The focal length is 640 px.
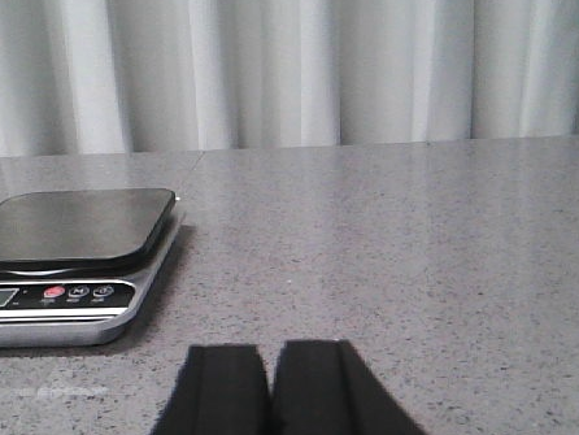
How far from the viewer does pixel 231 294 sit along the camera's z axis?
1.336ft

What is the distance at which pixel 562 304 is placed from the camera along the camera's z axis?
1.245ft

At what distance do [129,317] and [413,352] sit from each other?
15.2 cm

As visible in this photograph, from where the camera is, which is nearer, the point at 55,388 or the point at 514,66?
the point at 55,388

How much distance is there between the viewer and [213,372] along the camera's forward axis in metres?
0.101

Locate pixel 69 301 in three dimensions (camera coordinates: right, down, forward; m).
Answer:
(-0.124, 0.048, 0.356)

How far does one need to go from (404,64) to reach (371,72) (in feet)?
0.128

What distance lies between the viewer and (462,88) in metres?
0.779

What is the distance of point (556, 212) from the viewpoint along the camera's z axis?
0.528 meters

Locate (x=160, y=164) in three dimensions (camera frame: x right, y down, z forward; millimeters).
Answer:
(-151, -62, 737)

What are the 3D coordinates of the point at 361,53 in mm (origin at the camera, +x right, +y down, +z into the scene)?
(87, -198, 780)

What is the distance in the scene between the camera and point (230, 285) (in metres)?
0.420

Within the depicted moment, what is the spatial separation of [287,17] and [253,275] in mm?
430

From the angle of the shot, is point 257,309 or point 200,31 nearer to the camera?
point 257,309

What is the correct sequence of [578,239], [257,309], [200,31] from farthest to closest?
[200,31]
[578,239]
[257,309]

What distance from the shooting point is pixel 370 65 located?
782 millimetres

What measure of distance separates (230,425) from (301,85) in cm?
71.5

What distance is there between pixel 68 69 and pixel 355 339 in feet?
1.973

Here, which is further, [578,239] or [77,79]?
[77,79]

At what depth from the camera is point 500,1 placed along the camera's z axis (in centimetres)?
75.0

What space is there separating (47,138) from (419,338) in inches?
25.00

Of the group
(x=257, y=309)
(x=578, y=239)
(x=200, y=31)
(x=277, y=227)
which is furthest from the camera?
(x=200, y=31)

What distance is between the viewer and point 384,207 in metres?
0.557
